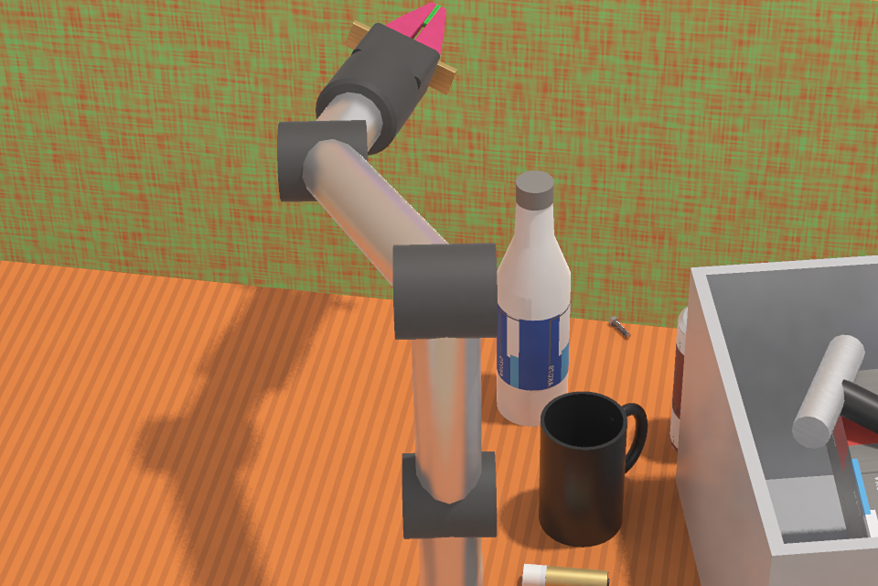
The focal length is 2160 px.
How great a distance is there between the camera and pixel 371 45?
1.711 meters

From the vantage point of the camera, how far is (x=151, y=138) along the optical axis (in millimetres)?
2298

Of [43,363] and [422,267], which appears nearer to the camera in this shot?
[422,267]

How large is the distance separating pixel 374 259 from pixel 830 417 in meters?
0.343

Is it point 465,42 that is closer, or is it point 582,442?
point 582,442

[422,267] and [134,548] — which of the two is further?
[134,548]

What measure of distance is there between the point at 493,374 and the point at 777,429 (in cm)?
26.9

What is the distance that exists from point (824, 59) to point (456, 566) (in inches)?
31.38

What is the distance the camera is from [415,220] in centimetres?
142.1

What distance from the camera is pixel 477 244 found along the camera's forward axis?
135.7 centimetres

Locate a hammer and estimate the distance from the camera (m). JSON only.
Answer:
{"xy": [836, 396], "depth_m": 1.522}

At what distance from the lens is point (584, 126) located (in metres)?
2.189

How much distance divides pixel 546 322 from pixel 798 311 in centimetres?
21.2

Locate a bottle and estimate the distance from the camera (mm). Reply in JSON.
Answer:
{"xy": [532, 308], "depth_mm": 1729}

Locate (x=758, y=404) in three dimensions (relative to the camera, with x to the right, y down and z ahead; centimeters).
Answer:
(25.1, 8.7, 169.8)

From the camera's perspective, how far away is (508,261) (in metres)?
1.726

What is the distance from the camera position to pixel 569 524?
1686mm

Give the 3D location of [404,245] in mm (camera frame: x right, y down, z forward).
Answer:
(-22, -30, 1359)

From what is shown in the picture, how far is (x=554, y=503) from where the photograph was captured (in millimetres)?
1681
